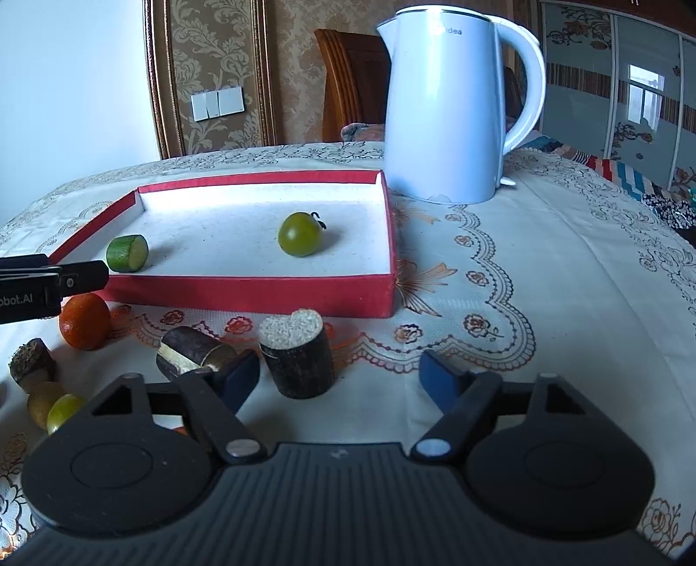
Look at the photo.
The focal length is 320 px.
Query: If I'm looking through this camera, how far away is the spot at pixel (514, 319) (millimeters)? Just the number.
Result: 188
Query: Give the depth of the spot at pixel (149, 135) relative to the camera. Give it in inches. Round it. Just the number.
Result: 32
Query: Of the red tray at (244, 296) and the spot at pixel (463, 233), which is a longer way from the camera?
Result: spot at pixel (463, 233)
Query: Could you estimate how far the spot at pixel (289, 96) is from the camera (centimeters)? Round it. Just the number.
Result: 108
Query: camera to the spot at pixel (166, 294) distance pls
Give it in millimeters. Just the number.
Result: 201
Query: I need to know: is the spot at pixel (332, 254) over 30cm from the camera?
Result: No
